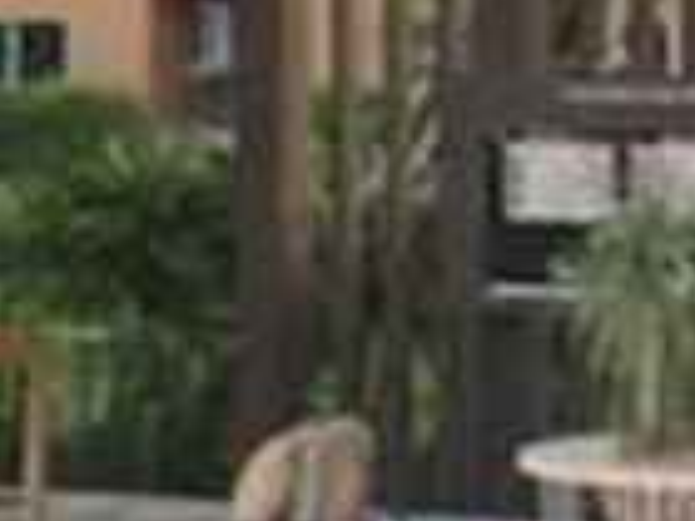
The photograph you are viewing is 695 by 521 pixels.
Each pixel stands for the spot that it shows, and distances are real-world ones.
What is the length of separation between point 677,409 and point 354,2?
259 inches

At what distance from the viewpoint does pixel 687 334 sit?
10.3 m

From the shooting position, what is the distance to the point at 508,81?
1563 cm

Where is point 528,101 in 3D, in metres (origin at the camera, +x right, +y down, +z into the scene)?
(0.57, -0.50, 15.42)

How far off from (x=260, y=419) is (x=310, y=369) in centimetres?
27

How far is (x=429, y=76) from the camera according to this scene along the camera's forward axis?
637 inches

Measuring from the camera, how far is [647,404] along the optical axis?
1036 cm

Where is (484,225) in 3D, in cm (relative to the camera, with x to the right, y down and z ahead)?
(44, -11, 1561)

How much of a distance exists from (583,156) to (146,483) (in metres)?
3.81

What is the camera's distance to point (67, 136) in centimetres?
3140

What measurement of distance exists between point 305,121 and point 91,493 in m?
2.49

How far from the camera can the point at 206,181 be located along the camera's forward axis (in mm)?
19162

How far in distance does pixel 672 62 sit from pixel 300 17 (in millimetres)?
1733

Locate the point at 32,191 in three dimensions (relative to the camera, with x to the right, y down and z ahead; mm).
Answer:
(-1279, -281, 19704)

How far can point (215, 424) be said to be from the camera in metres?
18.8

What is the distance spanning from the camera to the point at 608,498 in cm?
1259

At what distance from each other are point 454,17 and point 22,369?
2.10 meters

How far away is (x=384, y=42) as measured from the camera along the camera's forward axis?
16.5m
